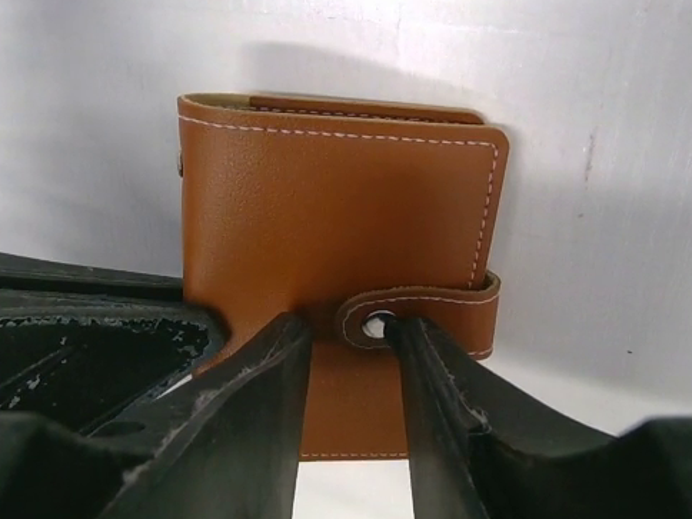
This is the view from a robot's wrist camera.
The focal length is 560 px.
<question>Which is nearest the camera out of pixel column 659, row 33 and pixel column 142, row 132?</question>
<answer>pixel column 659, row 33</answer>
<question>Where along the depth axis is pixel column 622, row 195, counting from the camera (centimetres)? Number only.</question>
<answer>13.0</answer>
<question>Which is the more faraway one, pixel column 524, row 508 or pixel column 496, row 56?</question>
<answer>pixel column 496, row 56</answer>
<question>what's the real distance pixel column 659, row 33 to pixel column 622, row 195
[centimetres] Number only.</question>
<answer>3.6</answer>
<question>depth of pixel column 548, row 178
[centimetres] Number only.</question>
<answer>13.4</answer>
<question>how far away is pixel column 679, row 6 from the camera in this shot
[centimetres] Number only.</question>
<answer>11.0</answer>
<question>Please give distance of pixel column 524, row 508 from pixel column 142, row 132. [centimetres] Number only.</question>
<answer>15.8</answer>
